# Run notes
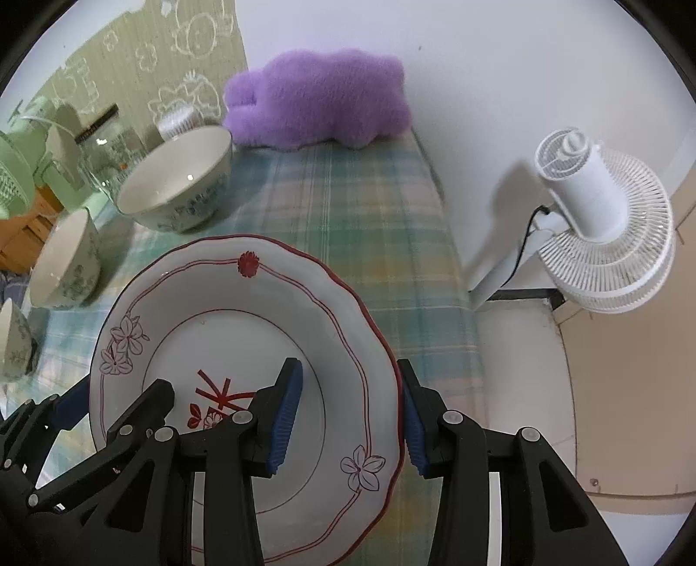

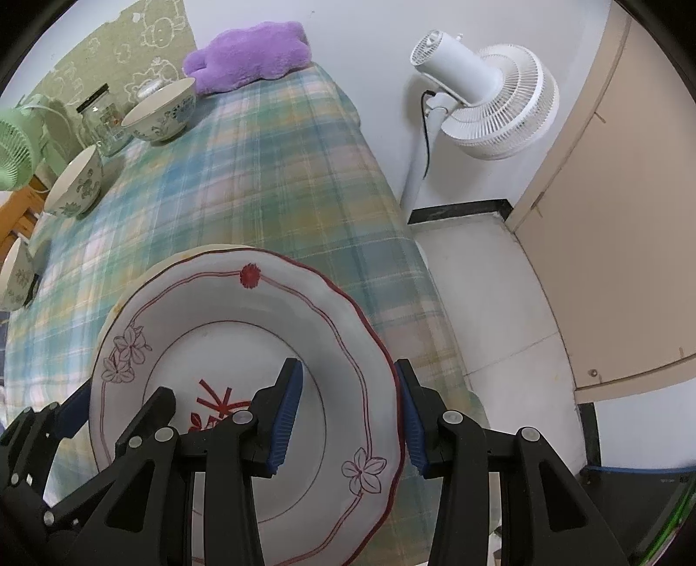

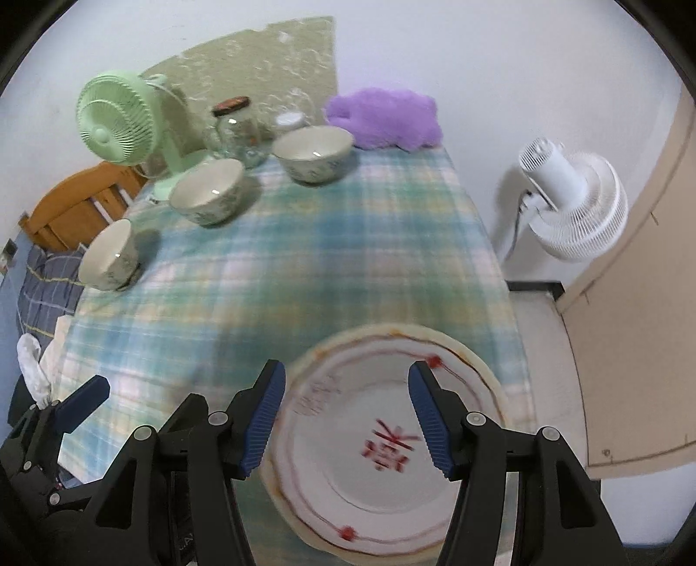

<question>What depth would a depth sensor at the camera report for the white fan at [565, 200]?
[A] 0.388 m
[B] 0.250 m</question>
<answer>A</answer>
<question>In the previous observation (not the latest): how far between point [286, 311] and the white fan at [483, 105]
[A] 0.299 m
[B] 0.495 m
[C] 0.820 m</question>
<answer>B</answer>
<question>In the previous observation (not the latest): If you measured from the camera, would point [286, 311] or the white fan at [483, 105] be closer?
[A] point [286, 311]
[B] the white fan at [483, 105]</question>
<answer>A</answer>
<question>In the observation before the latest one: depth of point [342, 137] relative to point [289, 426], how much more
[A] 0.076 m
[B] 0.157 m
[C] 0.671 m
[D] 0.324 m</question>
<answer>B</answer>
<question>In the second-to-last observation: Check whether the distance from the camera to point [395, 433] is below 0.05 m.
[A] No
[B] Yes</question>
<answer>A</answer>
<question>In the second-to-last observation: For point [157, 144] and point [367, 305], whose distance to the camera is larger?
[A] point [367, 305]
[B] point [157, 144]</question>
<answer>B</answer>
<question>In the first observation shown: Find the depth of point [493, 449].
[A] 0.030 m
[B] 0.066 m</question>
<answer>B</answer>
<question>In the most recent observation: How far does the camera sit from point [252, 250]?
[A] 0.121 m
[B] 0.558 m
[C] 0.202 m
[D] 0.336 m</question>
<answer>D</answer>
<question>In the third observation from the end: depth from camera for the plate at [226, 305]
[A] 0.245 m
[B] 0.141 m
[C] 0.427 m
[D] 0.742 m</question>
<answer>B</answer>
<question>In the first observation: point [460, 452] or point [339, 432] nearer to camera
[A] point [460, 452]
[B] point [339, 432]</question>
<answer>A</answer>
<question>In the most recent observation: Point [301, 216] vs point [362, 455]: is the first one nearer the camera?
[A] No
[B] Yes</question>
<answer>A</answer>
